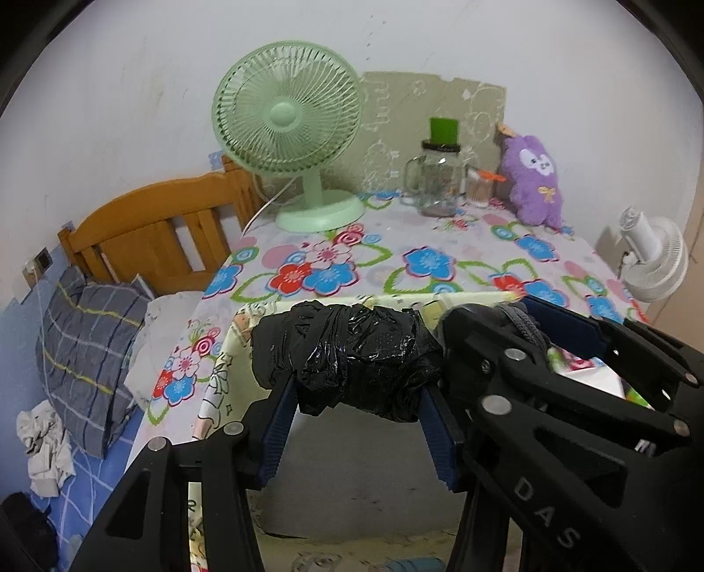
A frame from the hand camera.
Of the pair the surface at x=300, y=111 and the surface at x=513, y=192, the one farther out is the surface at x=513, y=192.
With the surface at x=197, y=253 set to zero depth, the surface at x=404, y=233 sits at -24.9 centimetres.
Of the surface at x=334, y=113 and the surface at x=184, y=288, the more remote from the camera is the surface at x=184, y=288.
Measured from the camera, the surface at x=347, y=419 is 20.4 centimetres away.
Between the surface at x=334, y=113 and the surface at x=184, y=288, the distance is 71.4 centimetres.
